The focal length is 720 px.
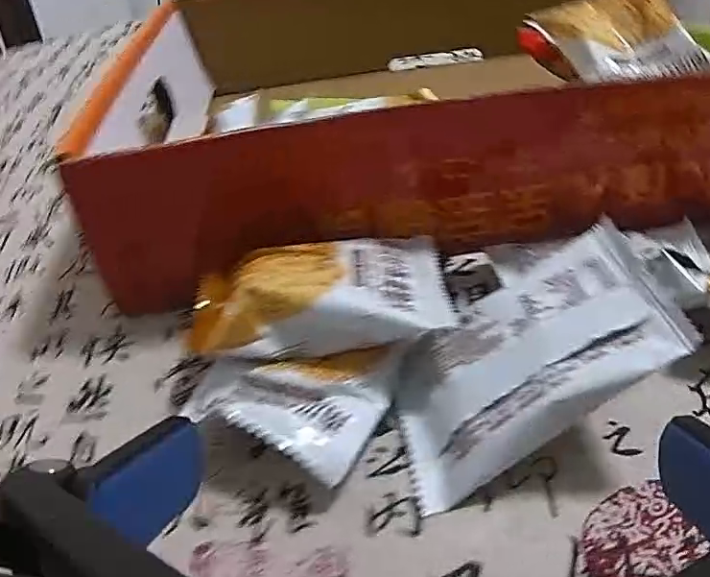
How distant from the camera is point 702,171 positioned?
250 mm

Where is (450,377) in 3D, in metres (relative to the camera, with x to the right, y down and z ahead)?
(0.028, 0.027, 0.212)

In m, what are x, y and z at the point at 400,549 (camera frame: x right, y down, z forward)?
(0.011, 0.069, 0.180)

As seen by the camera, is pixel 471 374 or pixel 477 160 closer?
pixel 471 374

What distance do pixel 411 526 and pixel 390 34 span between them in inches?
13.18

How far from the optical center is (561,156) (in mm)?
242

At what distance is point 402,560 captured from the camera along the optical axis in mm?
178

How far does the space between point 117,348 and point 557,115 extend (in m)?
0.181

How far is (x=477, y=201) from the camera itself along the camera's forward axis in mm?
252

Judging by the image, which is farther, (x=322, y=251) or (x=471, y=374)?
(x=322, y=251)

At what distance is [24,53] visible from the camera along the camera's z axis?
66.0cm

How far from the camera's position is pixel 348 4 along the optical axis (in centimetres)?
42.1

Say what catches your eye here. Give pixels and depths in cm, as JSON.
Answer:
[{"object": "orange cardboard box", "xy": [466, 174], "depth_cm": 24.4}]

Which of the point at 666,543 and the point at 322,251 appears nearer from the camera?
the point at 666,543

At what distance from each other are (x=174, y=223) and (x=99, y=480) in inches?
6.21

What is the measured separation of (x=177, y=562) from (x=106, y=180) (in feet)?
0.422

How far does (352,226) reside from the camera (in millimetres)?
255

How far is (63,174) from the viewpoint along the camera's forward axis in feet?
0.773
